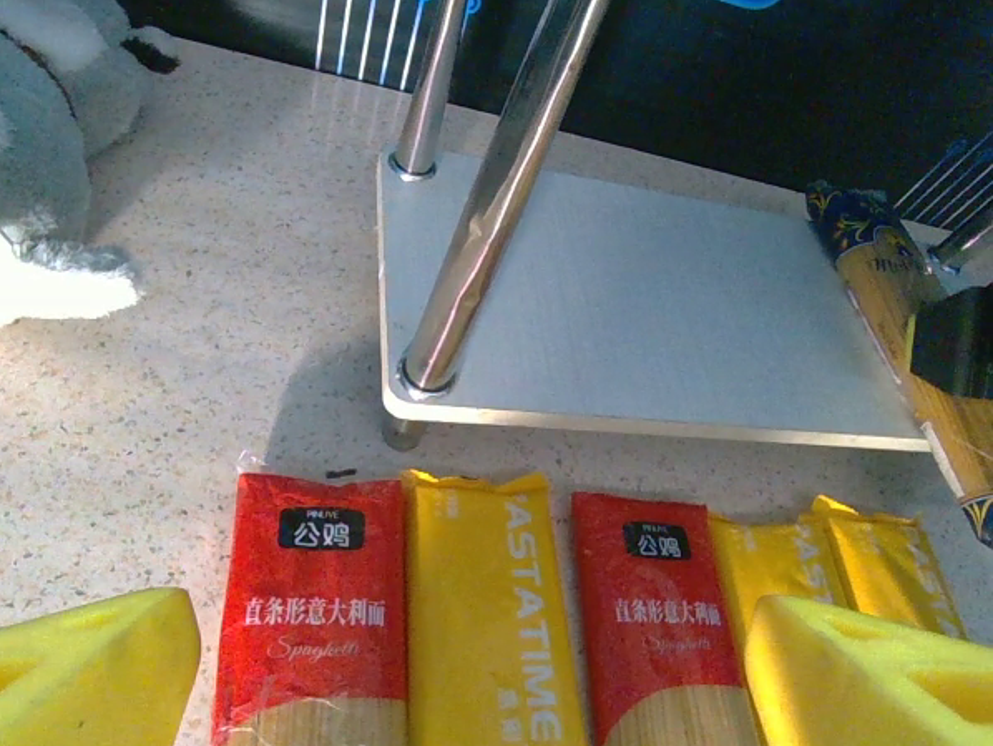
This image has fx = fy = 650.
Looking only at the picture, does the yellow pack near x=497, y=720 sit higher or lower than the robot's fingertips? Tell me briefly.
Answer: The yellow pack near x=497, y=720 is lower in the picture.
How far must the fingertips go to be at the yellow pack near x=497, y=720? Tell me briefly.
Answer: About 0.224 m straight-line.
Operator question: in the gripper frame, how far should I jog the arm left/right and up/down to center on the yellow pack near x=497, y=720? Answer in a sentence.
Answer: It's 0.012 m right and 0.188 m down in the gripper's frame.
